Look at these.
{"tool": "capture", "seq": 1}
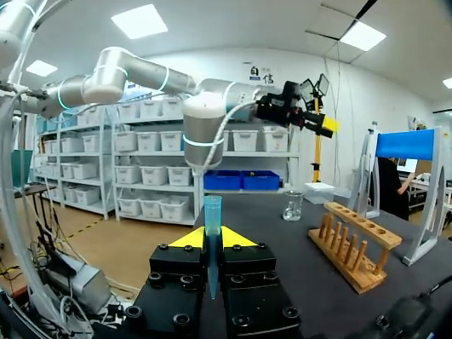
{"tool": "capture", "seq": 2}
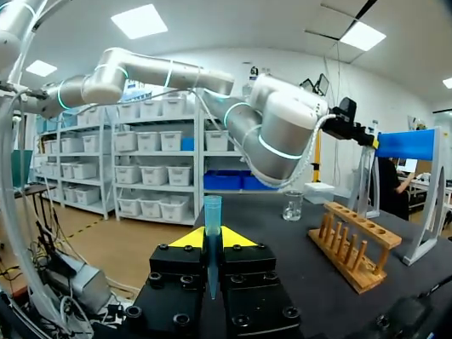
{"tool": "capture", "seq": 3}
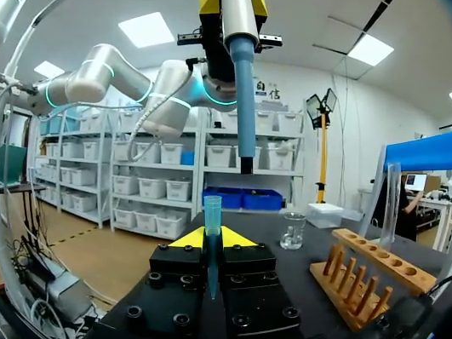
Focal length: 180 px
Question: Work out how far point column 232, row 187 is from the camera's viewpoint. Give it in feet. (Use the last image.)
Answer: 8.0

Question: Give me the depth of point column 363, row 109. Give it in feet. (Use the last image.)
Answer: 7.5

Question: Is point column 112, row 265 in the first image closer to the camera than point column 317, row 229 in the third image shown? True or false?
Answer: False

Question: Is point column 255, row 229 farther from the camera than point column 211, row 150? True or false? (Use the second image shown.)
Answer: False

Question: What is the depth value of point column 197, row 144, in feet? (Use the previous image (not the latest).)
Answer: 6.5

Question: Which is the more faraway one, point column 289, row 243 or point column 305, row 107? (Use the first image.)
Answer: point column 305, row 107

